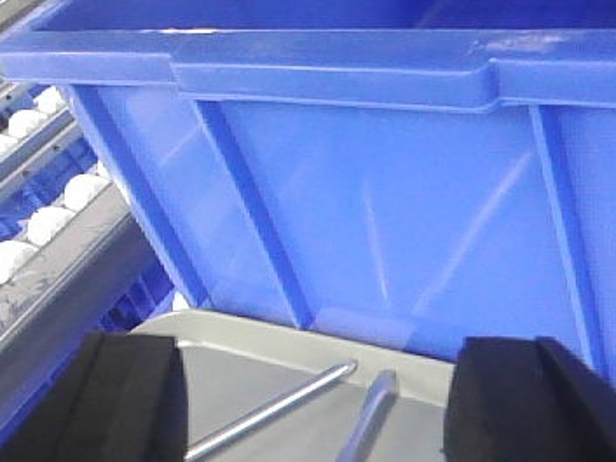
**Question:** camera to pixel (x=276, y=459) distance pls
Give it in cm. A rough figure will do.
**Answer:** 36 centimeters.

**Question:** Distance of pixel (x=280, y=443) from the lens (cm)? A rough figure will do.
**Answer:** 36 centimeters.

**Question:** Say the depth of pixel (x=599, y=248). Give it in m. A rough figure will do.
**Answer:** 0.27 meters.

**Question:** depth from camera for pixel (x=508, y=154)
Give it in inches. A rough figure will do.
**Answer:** 10 inches.

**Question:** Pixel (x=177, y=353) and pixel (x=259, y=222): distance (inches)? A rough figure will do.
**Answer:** 10 inches.

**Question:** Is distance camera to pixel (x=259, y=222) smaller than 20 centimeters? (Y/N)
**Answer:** N.

